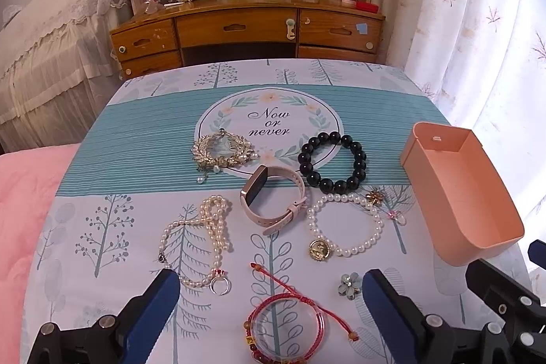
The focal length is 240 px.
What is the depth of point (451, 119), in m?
0.485
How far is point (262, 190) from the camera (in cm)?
25.7
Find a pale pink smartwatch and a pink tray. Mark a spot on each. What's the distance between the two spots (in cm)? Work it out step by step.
Pale pink smartwatch: at (254, 184), depth ≈ 23.6 cm
Pink tray: at (466, 203), depth ≈ 23.9 cm
Offset in the image plane ≈ 27.1 cm
Depth offset = 23.9 − 23.6 = 0.3 cm
Straight-line distance = √(offset in the image plane² + depth offset²) = √(27.1² + 0.3²) = 27.1 cm
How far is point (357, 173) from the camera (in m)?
0.255
